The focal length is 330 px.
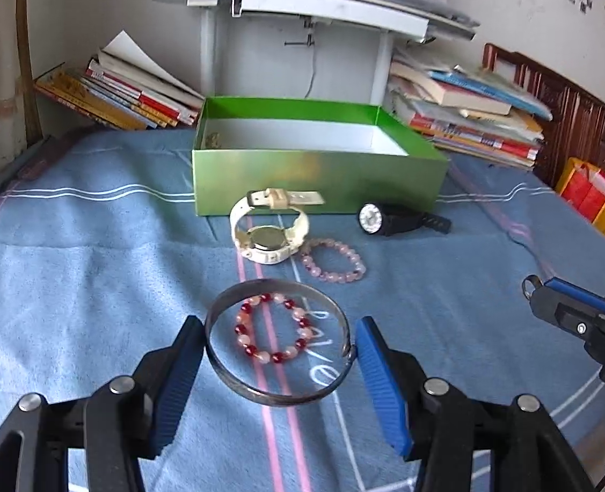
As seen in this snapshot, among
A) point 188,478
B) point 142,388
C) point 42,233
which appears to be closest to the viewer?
point 142,388

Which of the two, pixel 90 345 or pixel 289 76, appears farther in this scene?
pixel 289 76

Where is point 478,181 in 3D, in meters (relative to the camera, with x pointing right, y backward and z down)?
(0.294, -0.486, -0.105)

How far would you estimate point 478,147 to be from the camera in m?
0.545

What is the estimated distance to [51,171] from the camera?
14.24 inches

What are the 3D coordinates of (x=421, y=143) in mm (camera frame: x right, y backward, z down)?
(152, -386, -128)

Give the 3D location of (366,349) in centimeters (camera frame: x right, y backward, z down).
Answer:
(2.2, -10.9, 3.5)

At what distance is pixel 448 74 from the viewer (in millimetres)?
447

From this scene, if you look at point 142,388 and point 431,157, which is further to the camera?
point 431,157

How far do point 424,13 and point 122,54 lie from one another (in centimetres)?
44.2

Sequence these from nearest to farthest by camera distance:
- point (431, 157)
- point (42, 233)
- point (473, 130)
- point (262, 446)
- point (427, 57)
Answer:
point (262, 446)
point (42, 233)
point (431, 157)
point (427, 57)
point (473, 130)

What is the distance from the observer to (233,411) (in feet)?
0.575

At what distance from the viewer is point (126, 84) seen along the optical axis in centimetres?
42.2

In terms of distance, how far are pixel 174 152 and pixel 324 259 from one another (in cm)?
28.3

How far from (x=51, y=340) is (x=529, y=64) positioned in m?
1.133

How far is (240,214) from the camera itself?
25.5 cm

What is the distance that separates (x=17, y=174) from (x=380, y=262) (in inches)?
19.63

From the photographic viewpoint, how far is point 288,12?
1.068 feet

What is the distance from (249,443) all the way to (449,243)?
0.933 feet

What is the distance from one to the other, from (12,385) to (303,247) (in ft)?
0.885

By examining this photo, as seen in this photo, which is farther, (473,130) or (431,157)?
(473,130)

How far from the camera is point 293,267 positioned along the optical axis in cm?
28.3

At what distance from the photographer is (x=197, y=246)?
28.5 cm
